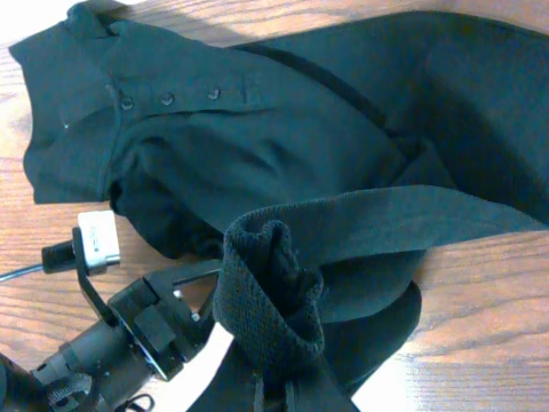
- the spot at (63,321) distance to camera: 395 mm
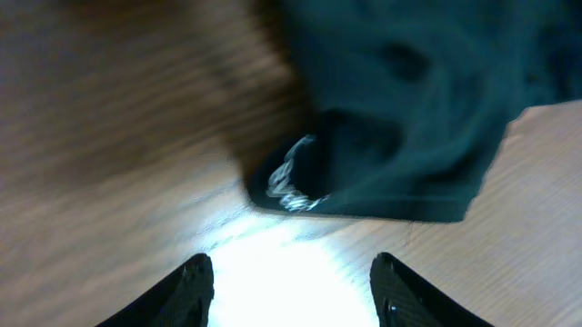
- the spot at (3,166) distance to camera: 119 mm
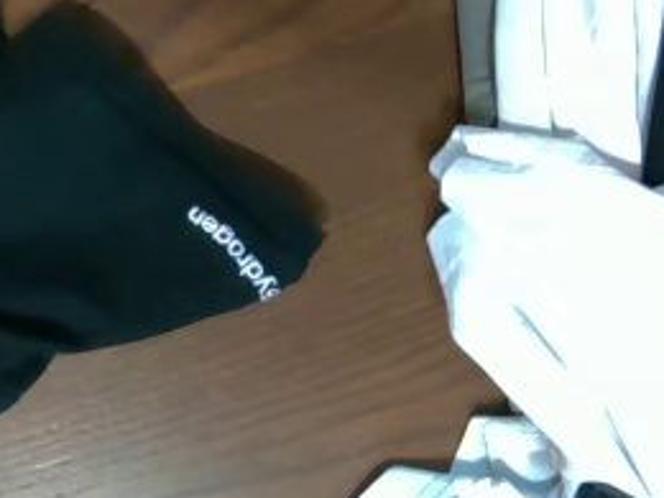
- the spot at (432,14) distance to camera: 362 mm
